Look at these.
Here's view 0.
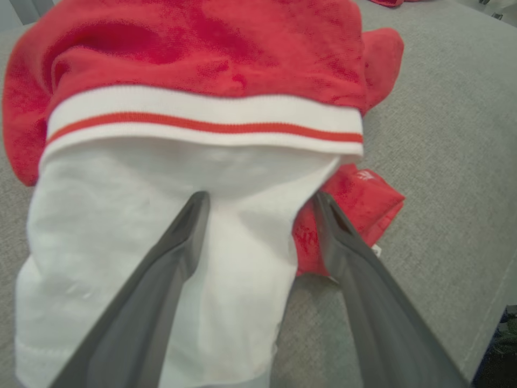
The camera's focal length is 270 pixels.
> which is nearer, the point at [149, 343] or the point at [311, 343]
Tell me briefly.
The point at [149, 343].
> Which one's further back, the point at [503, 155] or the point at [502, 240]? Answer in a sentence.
It would be the point at [503, 155].
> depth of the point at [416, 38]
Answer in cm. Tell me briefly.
25.3 cm or so.
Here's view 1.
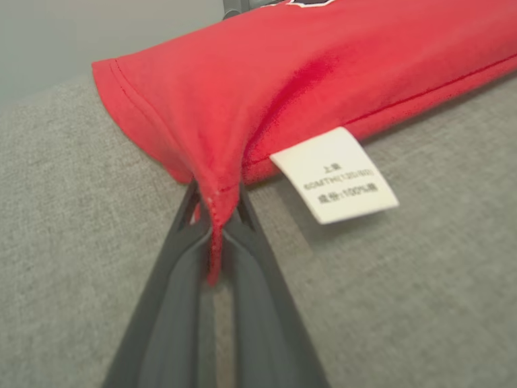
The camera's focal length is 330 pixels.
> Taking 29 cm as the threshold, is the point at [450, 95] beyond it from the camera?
No.
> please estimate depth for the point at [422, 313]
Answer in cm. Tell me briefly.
Estimated at 8.6 cm.
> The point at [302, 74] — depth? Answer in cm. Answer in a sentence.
I'd estimate 11.8 cm.
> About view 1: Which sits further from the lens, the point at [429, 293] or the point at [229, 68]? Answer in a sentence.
It would be the point at [229, 68].
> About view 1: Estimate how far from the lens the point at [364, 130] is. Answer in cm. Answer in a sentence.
It's about 12.0 cm away.
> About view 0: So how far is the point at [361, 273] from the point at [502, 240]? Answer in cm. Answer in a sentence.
My estimate is 12.3 cm.
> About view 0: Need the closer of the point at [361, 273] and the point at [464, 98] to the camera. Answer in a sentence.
The point at [361, 273] is closer.
